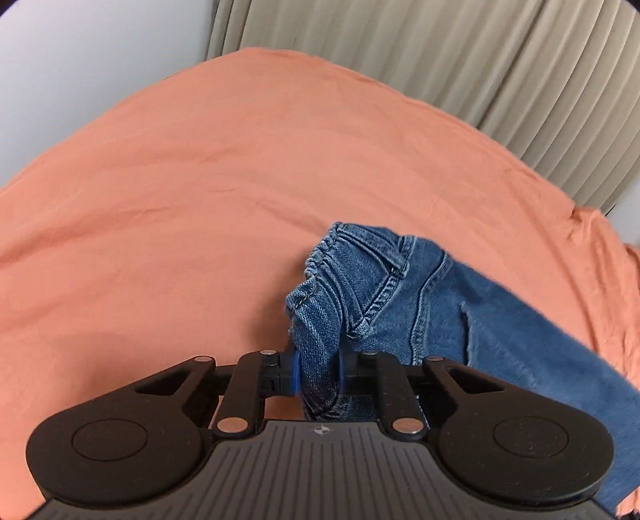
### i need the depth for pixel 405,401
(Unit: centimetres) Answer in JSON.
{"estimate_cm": 7.0}

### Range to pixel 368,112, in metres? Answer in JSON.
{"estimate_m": 0.498}

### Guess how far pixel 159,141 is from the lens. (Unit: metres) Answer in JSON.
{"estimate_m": 0.259}

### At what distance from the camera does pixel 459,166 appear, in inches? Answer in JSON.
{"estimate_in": 19.6}

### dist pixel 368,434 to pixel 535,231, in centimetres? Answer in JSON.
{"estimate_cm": 58.1}

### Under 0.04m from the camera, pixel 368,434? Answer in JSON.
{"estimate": false}

